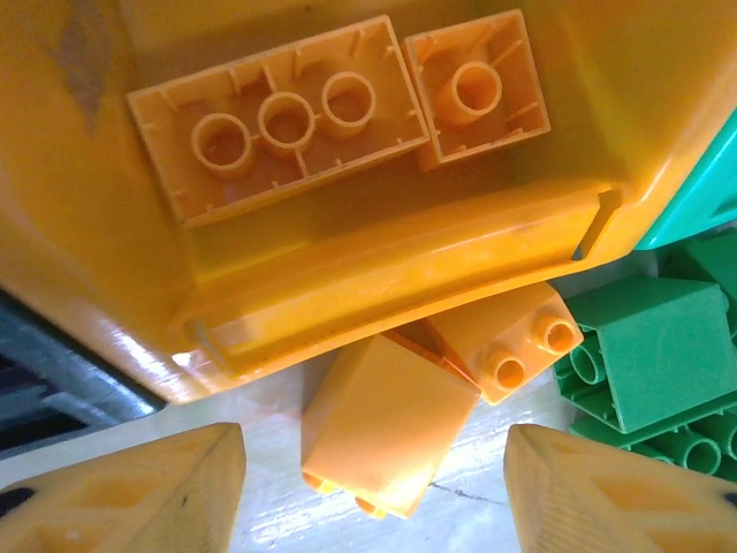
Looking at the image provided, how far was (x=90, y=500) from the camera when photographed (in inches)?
2.65

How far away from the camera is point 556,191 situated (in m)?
0.102

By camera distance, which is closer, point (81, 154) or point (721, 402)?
point (81, 154)

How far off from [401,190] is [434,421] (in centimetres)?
6.6

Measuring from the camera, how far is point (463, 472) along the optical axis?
15.1 cm

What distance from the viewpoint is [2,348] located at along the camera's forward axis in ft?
0.228

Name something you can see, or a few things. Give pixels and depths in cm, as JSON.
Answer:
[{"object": "orange lego", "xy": [386, 421], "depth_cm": 11.2}]

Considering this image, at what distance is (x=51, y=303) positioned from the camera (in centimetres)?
6.5

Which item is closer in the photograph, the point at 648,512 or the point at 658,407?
the point at 648,512

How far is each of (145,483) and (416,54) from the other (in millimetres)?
109

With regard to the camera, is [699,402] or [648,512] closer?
[648,512]

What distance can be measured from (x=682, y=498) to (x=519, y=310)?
60 millimetres

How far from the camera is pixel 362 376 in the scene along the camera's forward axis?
4.36 inches

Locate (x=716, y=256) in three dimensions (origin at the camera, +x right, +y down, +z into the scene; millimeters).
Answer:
(109, -6, 141)

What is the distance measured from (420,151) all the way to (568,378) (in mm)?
89

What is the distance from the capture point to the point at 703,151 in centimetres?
8.9

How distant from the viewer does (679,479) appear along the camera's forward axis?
0.218ft

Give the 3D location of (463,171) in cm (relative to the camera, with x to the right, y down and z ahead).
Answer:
(2.9, -3.2, 13.6)
